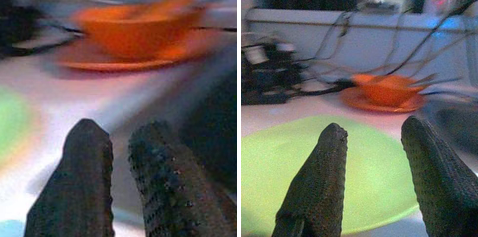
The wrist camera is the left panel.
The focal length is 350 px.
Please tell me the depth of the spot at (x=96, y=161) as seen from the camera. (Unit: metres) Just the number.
0.080

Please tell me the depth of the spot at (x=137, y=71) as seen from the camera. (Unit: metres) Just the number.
0.410

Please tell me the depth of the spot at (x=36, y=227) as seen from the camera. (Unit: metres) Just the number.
0.065

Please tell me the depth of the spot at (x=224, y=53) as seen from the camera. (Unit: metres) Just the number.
0.448

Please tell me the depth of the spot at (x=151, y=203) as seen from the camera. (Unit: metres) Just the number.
0.080

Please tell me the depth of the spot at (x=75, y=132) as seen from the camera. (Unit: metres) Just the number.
0.096

